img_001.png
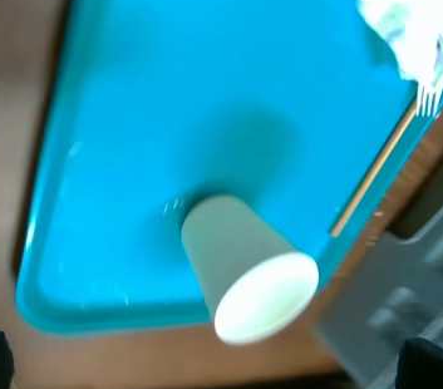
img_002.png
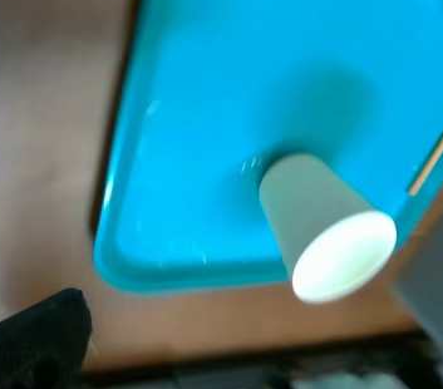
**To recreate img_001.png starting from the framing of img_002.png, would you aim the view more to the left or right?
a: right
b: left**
a

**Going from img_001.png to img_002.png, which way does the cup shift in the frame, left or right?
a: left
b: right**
b

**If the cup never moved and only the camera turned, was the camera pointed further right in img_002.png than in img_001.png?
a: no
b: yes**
a

